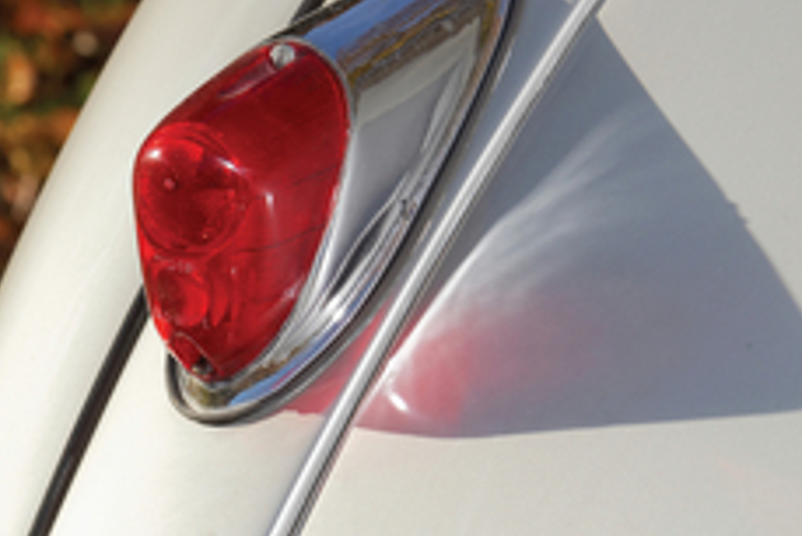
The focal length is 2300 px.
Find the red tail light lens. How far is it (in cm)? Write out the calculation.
Pixel: (239, 204)
Edges: (187, 369), (288, 43)
Span in the image = sqrt((288 - 187)^2 + (369 - 43)^2) = 341 px
Real span: about 10.1 cm
Distance = focal length * real span / span in the image = 2300 * 10.1 / 341 = 68.1 cm
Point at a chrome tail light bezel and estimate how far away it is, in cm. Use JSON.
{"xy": [390, 145], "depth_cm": 67.9}
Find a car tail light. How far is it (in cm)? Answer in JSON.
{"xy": [313, 169], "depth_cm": 67.6}
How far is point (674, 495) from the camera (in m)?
0.64
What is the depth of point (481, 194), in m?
0.68
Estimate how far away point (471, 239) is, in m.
0.67
